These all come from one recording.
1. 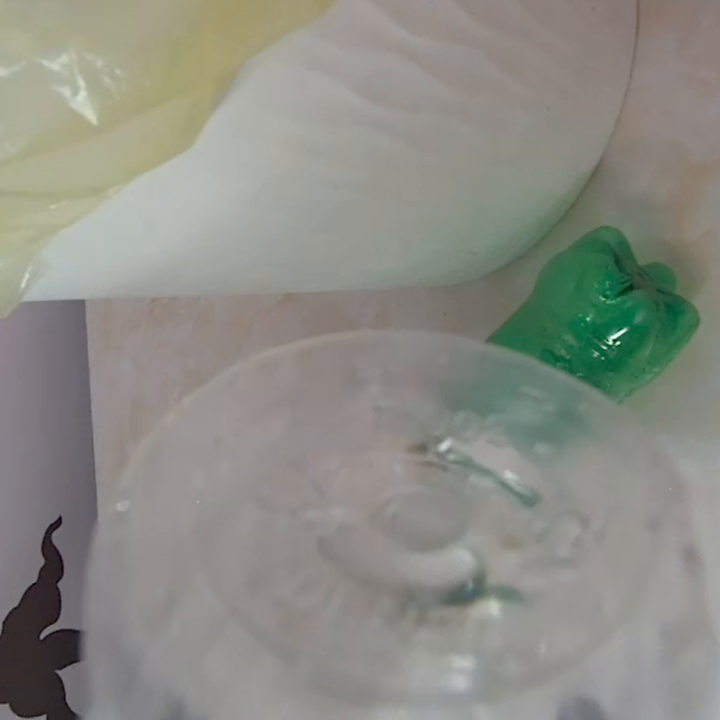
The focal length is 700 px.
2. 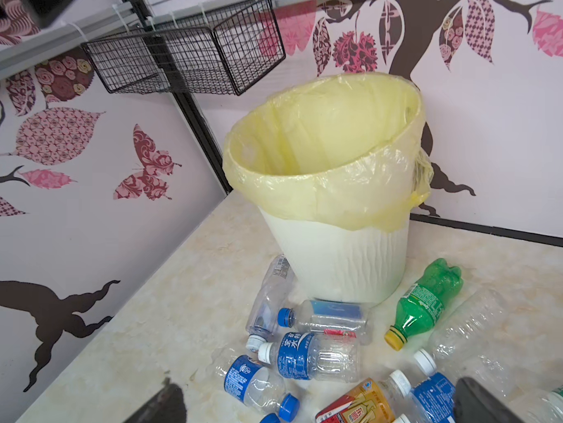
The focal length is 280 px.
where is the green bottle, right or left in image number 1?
right
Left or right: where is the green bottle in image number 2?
right
